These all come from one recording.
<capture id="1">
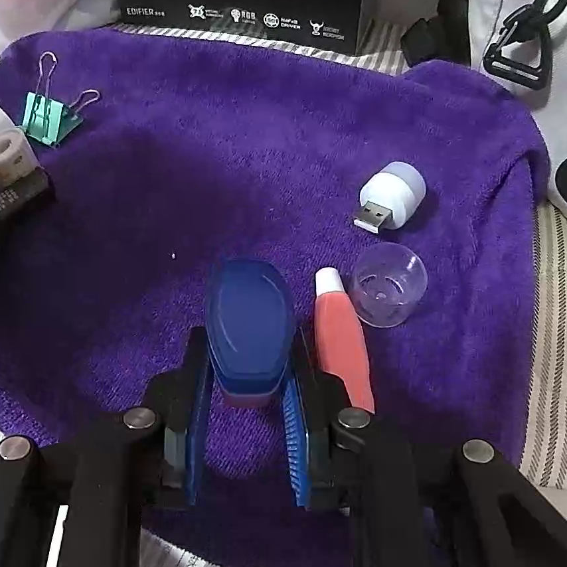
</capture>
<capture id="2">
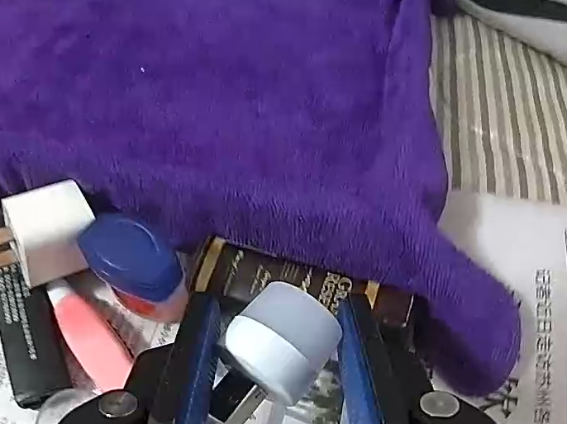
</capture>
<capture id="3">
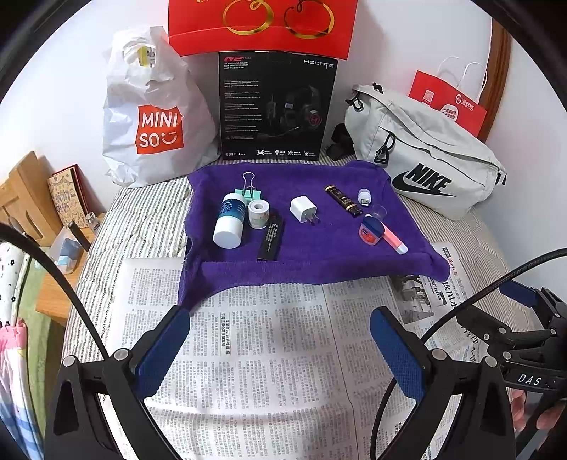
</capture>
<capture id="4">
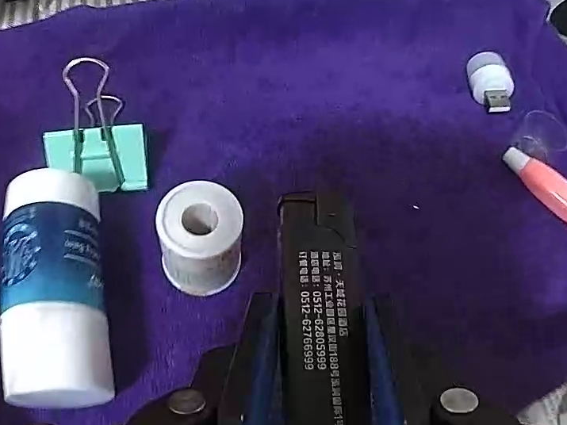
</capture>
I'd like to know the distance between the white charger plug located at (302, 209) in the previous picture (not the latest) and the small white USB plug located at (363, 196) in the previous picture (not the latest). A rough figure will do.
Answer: approx. 5in
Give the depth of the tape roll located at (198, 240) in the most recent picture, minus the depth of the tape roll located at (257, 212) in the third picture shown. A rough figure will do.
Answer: -5in
